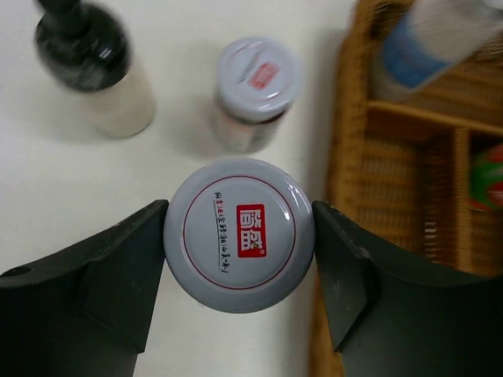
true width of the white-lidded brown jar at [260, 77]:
5.6 cm
